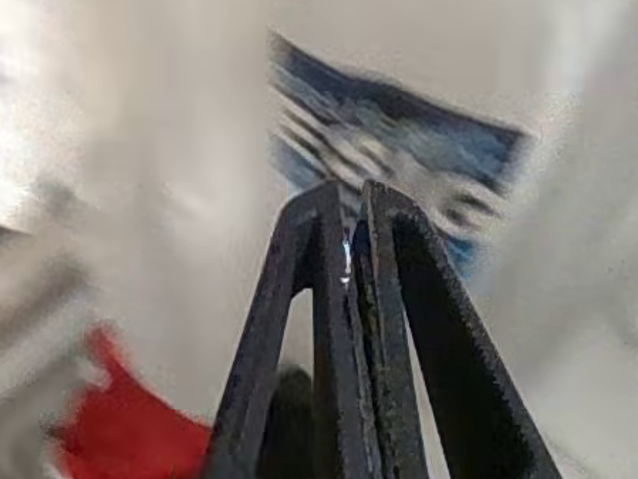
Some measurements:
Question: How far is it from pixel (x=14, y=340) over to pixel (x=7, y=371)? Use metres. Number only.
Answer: 0.07

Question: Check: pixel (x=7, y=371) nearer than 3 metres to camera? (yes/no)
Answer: yes

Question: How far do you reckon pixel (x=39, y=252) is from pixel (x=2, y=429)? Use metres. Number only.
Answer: 0.31

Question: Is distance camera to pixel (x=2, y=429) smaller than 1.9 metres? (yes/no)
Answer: yes

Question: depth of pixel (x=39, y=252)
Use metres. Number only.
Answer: 1.17

